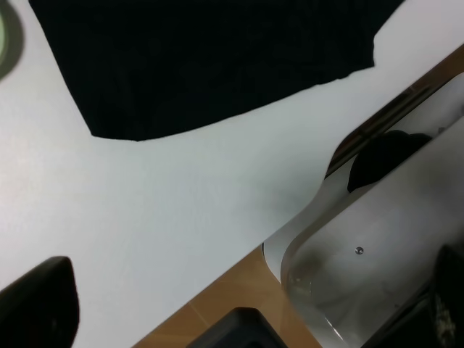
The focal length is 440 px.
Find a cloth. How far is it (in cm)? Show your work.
Location: (152, 69)
Edges: (60, 70), (357, 70)
Size in pixels = 357 − 60 = 297 px
Physical size ≈ 20.6 cm
Distance from the camera = focal length × physical size ÷ size in pixels = 440 × 20.6 ÷ 297 = 30.5 cm
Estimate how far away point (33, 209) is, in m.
0.297
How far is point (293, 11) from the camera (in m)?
0.310
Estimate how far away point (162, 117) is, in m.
0.307
